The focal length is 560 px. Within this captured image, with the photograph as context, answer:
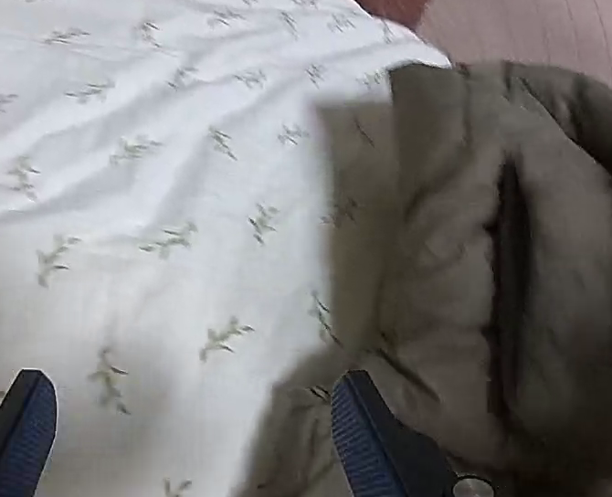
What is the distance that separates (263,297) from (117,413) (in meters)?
0.086

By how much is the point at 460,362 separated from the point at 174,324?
0.111m

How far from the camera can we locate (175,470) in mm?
184

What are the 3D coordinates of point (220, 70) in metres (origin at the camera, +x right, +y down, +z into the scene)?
(-0.048, -0.105, 0.319)

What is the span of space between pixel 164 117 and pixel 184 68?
0.047 meters

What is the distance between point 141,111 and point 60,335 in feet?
0.434

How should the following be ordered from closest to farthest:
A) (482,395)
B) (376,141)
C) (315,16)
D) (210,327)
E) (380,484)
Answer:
(380,484) → (482,395) → (210,327) → (376,141) → (315,16)

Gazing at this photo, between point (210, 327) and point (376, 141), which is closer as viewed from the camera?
point (210, 327)

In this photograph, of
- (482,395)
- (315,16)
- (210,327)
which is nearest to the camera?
(482,395)

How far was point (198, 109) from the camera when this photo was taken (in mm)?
291

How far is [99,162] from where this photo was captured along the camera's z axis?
242mm

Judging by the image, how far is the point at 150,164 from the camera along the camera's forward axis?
0.254 m

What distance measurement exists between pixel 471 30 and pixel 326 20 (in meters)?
0.166

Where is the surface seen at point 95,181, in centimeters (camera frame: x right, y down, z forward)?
(-9.3, -3.0, 23.5)

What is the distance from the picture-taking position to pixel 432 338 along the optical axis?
208 mm

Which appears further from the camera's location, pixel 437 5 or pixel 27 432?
pixel 437 5

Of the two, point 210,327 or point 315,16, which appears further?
point 315,16

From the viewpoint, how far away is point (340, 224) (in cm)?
29.7

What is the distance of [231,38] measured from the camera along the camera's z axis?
0.340 m

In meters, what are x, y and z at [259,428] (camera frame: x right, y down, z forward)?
(-0.016, 0.070, 0.210)

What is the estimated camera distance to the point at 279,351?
0.234 meters

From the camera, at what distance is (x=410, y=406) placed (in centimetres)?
20.1
